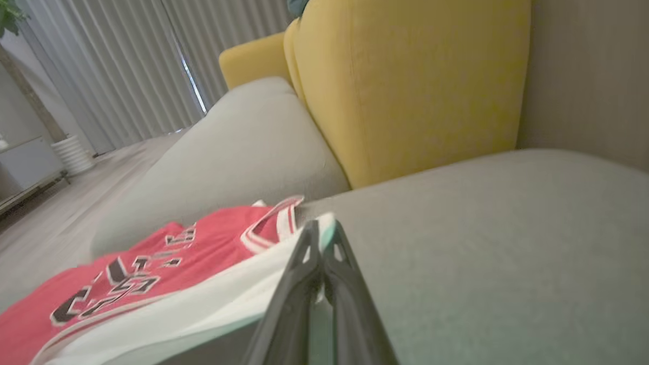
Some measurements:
Depth to the spot at pixel (111, 242), please.
0.508 metres.

The spot at pixel (576, 346) — depth?
0.139 metres.

Which is nearer in depth, the spot at pixel (51, 123) or the yellow cushion located at (406, 88)?
The yellow cushion located at (406, 88).

How much greater is the camera distance to the spot at pixel (131, 51) than to the spot at pixel (373, 188)?
2.716 metres.

Compared with the spot at pixel (38, 99), is the spot at pixel (588, 40) closer to the camera? Answer yes or no.
Yes.

